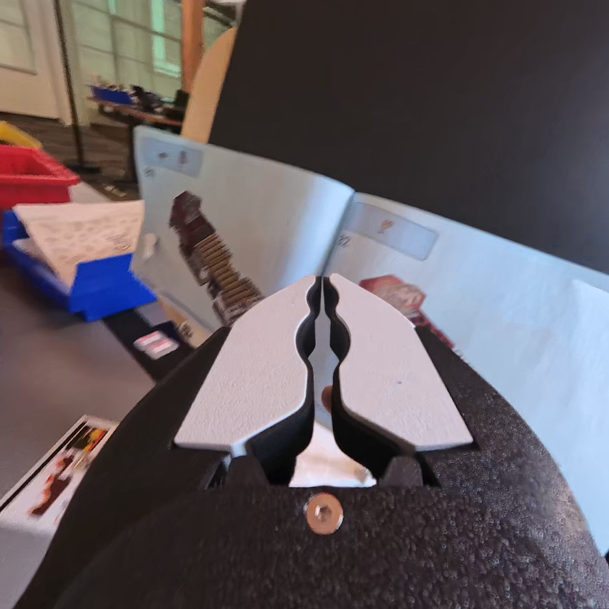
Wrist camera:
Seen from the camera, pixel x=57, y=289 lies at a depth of 43.6cm.
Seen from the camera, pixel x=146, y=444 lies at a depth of 6.7cm.
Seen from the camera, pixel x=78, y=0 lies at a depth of 492.0cm.
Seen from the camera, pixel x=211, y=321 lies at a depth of 22.6cm.
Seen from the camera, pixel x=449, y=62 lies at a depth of 15.4cm.
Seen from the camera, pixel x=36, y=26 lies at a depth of 519.6cm.
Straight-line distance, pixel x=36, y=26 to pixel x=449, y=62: 801.0cm.
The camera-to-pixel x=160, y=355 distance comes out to 43.3cm.
